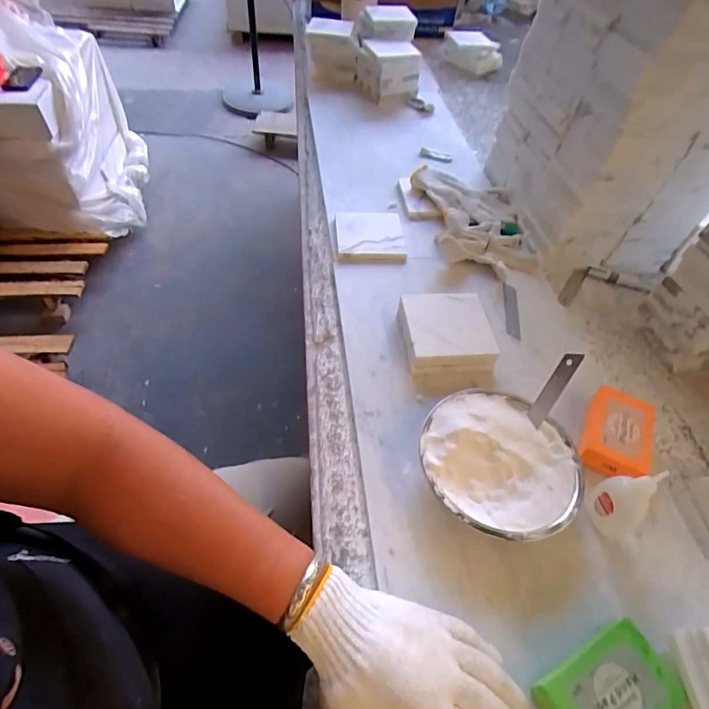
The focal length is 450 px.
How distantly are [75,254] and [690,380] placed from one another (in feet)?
6.365

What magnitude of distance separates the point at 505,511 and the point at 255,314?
1529 mm

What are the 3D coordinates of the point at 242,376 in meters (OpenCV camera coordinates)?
(-0.389, 0.075, 1.573)

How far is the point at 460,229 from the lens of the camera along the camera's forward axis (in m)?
0.680

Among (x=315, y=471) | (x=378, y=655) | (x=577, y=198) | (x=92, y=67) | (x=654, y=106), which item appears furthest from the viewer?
(x=92, y=67)

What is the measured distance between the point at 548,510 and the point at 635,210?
1.496 feet

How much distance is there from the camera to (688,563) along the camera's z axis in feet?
1.373

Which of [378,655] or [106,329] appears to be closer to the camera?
[378,655]

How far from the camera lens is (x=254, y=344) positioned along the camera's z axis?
1699 millimetres

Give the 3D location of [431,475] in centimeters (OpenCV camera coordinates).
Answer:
(7.0, 11.0, 41.0)

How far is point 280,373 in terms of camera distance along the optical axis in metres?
1.543

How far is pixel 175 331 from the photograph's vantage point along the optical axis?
5.530ft

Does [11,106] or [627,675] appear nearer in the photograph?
[627,675]

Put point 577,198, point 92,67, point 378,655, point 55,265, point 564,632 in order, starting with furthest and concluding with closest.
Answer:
point 92,67 > point 55,265 > point 577,198 > point 564,632 > point 378,655

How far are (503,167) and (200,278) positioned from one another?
1.391 metres

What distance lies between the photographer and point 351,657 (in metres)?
0.308

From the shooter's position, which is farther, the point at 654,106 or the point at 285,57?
the point at 285,57

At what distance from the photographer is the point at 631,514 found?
401 millimetres

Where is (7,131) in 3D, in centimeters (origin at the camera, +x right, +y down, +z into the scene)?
(-112.5, -72.4, 147.7)

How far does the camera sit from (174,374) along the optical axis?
5.024ft

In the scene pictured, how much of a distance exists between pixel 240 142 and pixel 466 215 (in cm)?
212.3

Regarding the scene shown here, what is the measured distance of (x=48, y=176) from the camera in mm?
1591

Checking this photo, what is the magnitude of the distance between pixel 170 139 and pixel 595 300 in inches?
97.06
